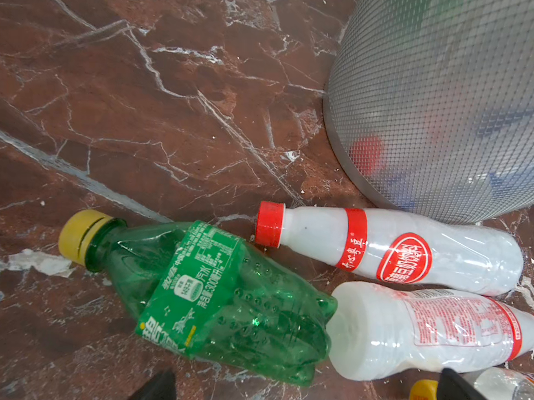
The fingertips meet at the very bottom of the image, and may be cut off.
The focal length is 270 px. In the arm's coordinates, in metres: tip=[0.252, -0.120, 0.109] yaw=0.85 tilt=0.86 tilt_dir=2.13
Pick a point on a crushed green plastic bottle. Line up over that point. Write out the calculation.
Crushed green plastic bottle: at (229, 299)
Where the gripper would land: (267, 370)
Error right in the picture ≈ -0.023 m
Error up in the picture ≈ 0.035 m
Picture right, in the arm's axes = (cos(yaw), sin(yaw)) = (cos(0.85), sin(0.85)) = (0.660, 0.751)
Picture up, in the arm's axes = (-sin(yaw), cos(yaw)) = (-0.751, 0.660)
Move = error right × picture right + error up × picture up = -0.023 × (0.660, 0.751) + 0.035 × (-0.751, 0.660) = (-0.041, 0.006) m
Target = tip + move = (0.252, -0.120) + (-0.041, 0.006) = (0.211, -0.114) m
Distance to move = √((-0.041)² + 0.006²) = 0.041 m
Lined up before the move (within 0.02 m)? 0.041 ≥ 0.02, so no
